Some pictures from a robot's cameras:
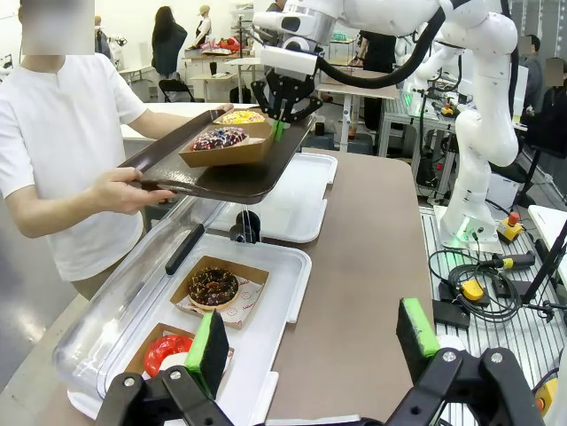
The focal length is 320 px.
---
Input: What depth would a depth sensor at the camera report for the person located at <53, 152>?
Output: 516 mm
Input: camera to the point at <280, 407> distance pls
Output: 408 mm
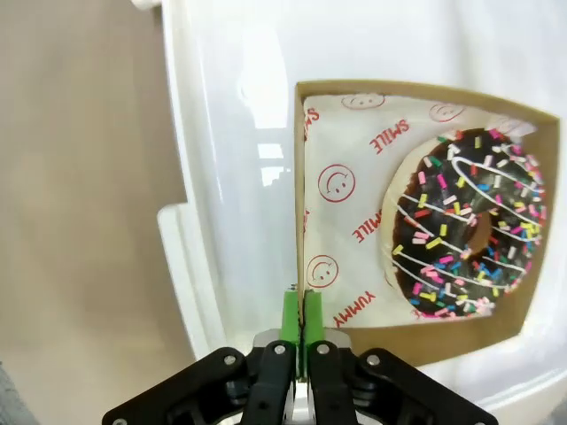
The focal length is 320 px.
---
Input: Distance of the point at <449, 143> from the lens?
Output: 136 mm
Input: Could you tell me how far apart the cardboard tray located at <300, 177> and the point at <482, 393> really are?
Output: 234 mm
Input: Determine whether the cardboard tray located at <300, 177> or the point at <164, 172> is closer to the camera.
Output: the cardboard tray located at <300, 177>
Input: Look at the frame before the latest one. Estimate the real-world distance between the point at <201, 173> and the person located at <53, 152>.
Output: 329 mm
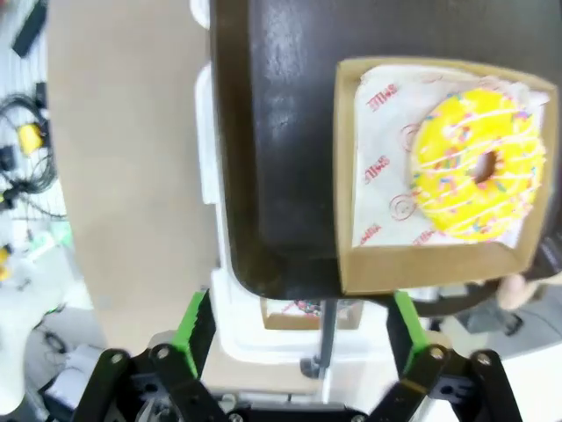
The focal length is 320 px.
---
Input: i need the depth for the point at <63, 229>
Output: 606 mm
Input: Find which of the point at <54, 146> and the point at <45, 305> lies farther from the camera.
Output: the point at <45, 305>
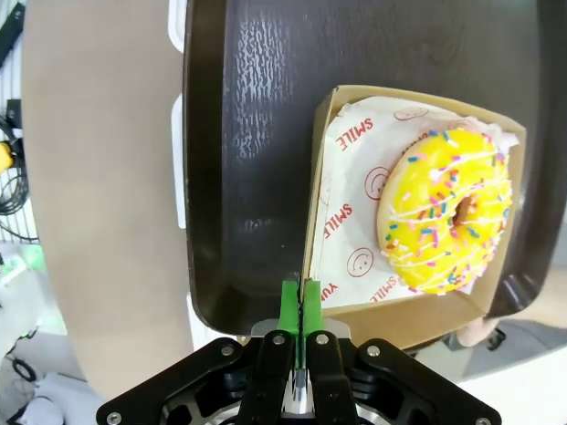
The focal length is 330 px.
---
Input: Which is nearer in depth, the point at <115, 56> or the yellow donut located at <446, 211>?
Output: the yellow donut located at <446, 211>
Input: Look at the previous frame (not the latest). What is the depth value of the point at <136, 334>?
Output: 534 mm
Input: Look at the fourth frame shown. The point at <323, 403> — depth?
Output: 75 mm
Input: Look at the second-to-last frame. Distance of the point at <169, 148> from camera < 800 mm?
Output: yes
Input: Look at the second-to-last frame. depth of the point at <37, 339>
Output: 1742 mm
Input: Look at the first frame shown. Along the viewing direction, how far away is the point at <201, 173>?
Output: 512 mm
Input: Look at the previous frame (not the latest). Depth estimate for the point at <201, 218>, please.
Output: 439 mm
